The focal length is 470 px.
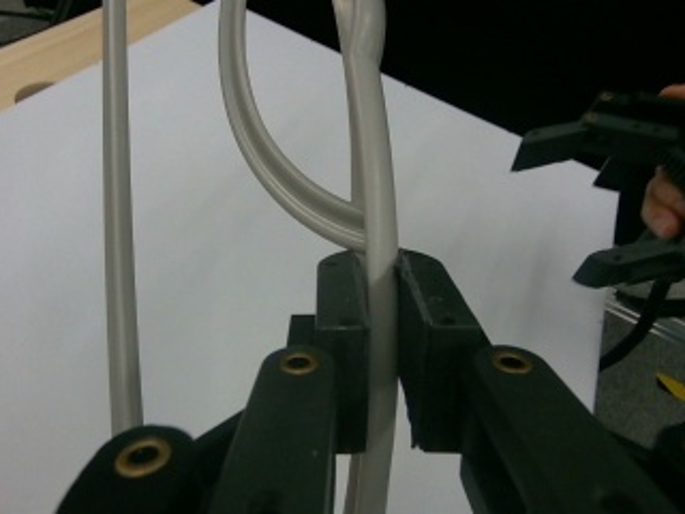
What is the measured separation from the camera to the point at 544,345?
348 millimetres

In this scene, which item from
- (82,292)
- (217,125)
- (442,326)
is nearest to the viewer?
(442,326)

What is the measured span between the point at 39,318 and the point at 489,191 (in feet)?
1.230

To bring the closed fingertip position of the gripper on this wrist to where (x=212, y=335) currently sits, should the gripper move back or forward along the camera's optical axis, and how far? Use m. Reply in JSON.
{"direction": "forward", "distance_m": 0.181}

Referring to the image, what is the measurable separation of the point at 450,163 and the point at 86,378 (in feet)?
1.164

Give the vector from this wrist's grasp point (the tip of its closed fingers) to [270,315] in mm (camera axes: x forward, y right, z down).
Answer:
(199, -57, 32)

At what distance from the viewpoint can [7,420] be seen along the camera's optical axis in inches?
9.37

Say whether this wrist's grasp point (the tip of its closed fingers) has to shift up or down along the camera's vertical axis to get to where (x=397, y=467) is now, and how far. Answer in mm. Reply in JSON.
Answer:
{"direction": "down", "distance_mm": 116}

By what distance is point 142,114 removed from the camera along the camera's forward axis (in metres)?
0.401

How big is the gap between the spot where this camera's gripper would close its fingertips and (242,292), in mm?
219

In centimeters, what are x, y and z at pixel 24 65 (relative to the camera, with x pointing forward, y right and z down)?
(42.9, -29.8, -18.0)

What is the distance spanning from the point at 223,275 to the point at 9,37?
63.99 inches

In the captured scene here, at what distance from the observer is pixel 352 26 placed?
0.098 metres

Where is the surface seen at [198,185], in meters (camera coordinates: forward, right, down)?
(0.367, -0.114, -0.057)

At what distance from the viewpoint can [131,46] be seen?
0.456 metres

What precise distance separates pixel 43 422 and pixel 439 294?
0.825 feet

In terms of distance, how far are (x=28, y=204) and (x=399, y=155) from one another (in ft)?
1.003

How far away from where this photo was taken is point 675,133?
0.248 meters

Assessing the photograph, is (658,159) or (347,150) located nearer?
(658,159)

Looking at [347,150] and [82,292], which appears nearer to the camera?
[82,292]

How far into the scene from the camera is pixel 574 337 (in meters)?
0.358

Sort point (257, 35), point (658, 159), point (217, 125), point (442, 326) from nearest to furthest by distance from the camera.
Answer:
point (442, 326) < point (658, 159) < point (217, 125) < point (257, 35)

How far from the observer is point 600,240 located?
0.435m

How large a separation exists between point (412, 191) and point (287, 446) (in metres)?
0.382

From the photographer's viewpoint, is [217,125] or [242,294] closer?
[242,294]

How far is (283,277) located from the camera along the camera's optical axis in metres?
0.333

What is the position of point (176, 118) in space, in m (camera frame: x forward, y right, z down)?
(0.407, -0.146, -0.122)
